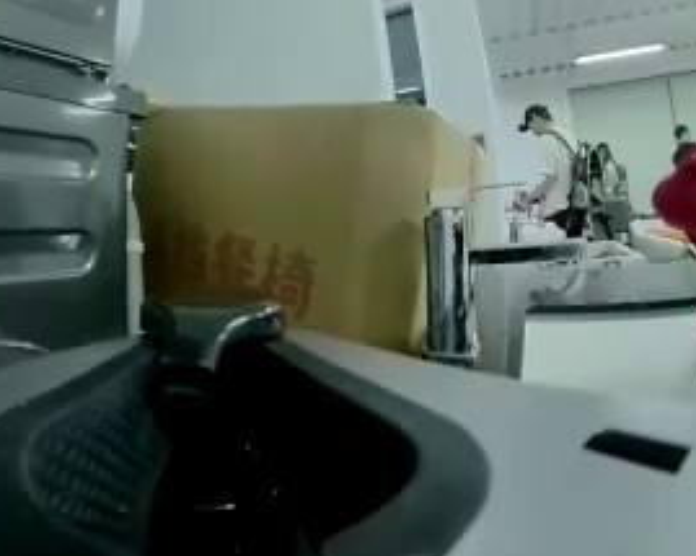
lens-to-surface at (19,350) distance: 0.282 metres
lens-to-cardboard box near (293,234) distance: 0.503 metres
lens-to-surface at (363,270) distance: 0.489 metres
lens-to-surface at (223,58) distance: 1.170 metres
lens-to-surface at (389,153) distance: 0.462 metres
lens-to-surface at (68,9) distance: 0.251 metres
the surface at (32,270) camera depth: 0.282 metres
